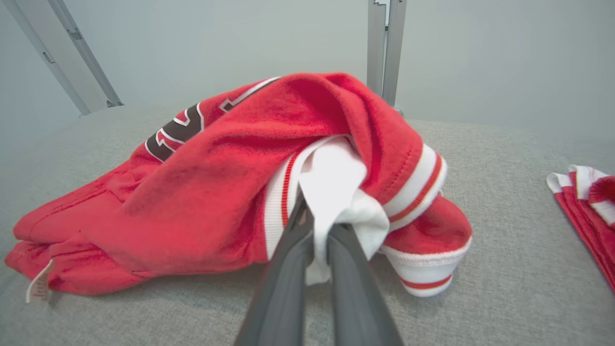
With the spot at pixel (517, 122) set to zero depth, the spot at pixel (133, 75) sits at 7.3in.
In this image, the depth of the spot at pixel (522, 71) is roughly 17.1in.
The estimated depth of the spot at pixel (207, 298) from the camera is 5.9in.
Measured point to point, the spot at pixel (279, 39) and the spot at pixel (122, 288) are 19.7in apart.
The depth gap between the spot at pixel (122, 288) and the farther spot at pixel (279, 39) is 13.5in.
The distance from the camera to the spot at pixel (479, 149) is 9.3in.
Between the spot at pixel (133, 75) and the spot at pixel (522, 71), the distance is 36.6in.
